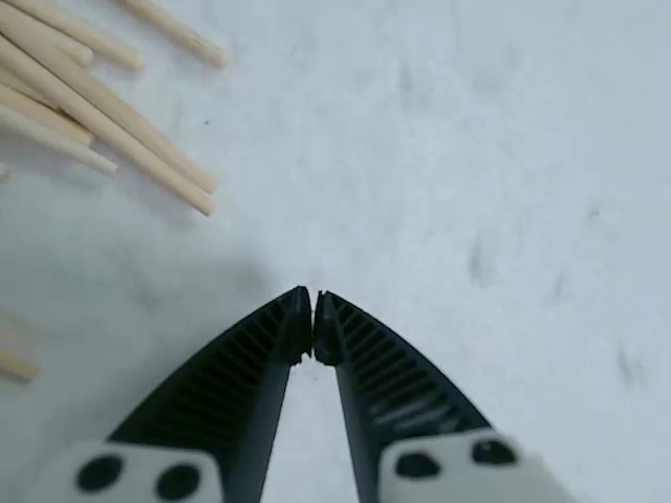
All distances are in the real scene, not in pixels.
As the crow flies, the point at 631,451 to the point at 175,97 is 24.3 centimeters.
The estimated depth of the point at 305,461 from the camera is 16.4 centimeters.
The point at 631,451 is more remote from the camera than the point at 59,208 by 7.0 centimeters.
From where the picture was taken, the point at 388,396 is about 9.6 centimeters away.
